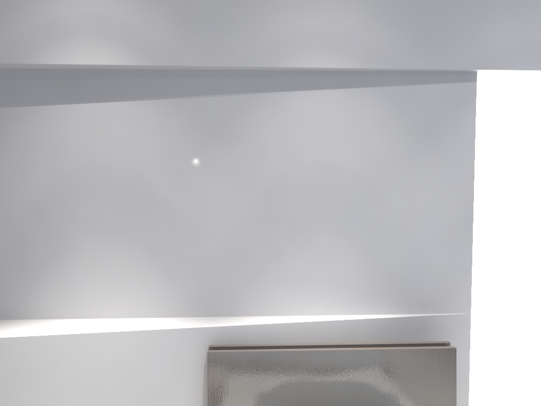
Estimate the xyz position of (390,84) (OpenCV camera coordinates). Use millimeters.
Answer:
(534, -525, 2082)

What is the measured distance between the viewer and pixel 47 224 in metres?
2.07

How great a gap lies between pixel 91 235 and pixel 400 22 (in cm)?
164

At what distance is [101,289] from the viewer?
209 centimetres

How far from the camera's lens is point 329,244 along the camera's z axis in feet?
6.95

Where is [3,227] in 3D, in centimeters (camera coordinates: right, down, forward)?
(-117, 11, 206)

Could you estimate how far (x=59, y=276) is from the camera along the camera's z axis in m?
2.08

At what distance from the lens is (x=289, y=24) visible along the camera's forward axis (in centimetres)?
199

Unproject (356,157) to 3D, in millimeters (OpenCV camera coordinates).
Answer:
(387, -202, 2098)

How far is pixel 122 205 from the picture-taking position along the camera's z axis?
2.07 meters

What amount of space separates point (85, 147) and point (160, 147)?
328 mm

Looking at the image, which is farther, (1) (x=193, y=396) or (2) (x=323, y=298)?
(2) (x=323, y=298)

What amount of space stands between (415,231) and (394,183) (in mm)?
240

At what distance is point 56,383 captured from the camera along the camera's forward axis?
190 cm

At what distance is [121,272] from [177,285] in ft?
0.84

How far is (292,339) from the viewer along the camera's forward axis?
204cm

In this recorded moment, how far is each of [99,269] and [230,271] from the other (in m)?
0.58

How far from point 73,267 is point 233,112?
3.24 feet

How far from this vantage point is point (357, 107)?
2.08 meters

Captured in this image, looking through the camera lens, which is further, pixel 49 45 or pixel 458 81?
pixel 458 81

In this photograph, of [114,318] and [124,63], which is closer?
[124,63]
